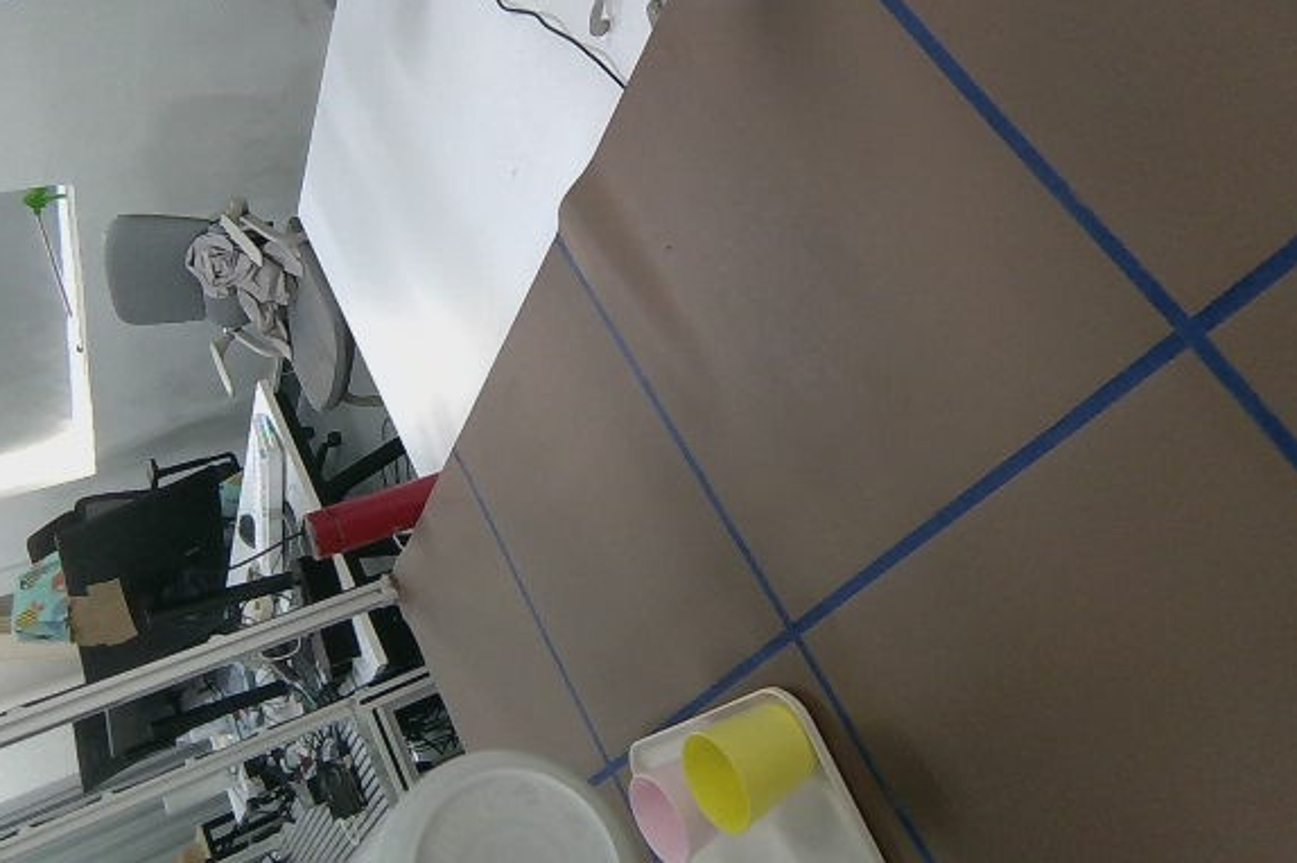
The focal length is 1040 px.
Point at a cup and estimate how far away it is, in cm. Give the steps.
Pixel: (744, 762)
Edges: (695, 794), (808, 738)
Apparent span = √((808 - 695)² + (794 - 738)²) = 126 px
Real span ≈ 9.6 cm
Depth = focal length × real span / apparent span = 1040 × 9.6 / 126 = 79.2 cm
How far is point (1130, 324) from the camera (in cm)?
52.0
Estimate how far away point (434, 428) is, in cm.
153.7
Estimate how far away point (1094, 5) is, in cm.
50.2
